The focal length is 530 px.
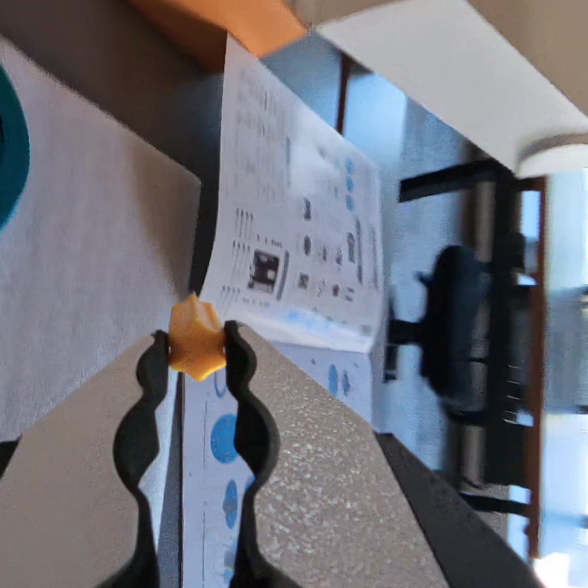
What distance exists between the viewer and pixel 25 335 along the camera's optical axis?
0.848 ft

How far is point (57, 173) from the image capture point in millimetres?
294

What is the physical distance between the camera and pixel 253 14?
37.6 cm

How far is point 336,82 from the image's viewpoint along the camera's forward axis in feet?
2.04

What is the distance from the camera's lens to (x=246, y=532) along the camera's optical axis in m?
0.07

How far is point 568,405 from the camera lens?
1469 millimetres

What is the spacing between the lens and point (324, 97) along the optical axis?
593mm

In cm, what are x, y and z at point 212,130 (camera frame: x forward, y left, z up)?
(42.4, 7.0, 12.0)

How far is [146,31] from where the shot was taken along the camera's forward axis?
1.240 feet

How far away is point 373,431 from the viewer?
98mm
